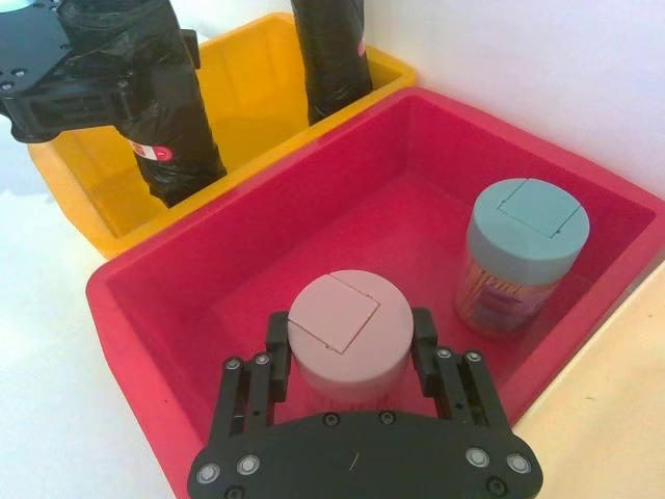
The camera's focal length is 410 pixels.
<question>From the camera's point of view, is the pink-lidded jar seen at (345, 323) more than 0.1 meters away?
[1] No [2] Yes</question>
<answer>2</answer>
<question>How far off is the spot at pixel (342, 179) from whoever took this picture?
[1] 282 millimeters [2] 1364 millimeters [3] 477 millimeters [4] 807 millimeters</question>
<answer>1</answer>
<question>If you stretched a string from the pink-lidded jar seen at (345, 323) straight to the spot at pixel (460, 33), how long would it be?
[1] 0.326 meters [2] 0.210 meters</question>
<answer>2</answer>
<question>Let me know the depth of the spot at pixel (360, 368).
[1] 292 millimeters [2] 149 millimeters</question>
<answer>2</answer>
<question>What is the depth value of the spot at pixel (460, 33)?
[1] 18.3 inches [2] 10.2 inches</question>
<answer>2</answer>
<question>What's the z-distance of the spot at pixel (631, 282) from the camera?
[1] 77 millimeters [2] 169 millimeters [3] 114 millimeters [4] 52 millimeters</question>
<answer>2</answer>
